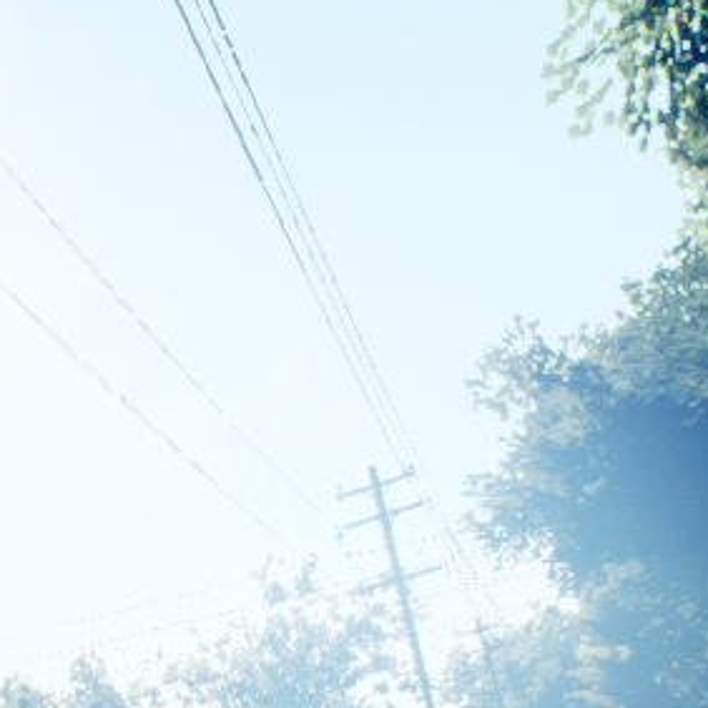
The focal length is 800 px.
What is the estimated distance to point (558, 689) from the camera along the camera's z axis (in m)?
76.4

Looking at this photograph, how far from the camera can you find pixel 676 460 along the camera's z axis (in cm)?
4679

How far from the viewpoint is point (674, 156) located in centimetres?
2353

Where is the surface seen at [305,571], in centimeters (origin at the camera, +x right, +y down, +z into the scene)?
(-282, 1251, 4358)

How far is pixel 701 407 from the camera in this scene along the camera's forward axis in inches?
1858

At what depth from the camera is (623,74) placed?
24.7 metres

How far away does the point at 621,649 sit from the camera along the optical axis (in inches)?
2251

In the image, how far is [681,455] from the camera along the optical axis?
45.2 m

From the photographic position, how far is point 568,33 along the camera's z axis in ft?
78.7

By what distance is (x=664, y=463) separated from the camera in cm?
4734
